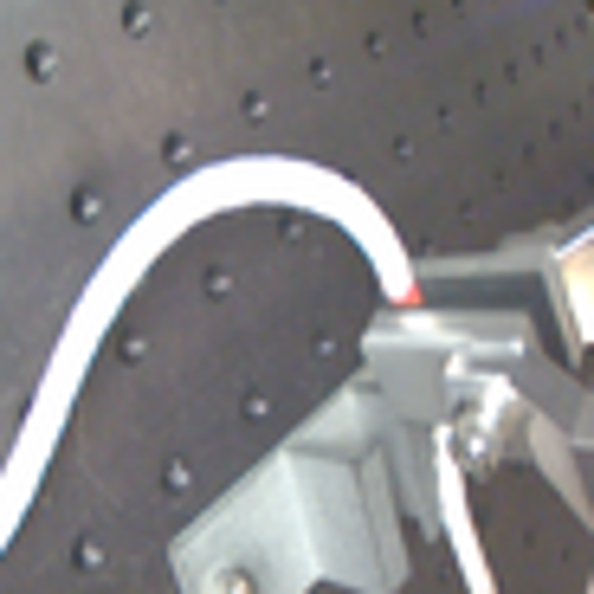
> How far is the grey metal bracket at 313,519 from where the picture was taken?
It's about 16.3 centimeters away.
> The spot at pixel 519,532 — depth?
Somewhere near 23.2 centimeters.
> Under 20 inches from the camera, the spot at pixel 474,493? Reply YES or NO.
YES
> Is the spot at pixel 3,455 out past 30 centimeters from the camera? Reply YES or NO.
NO
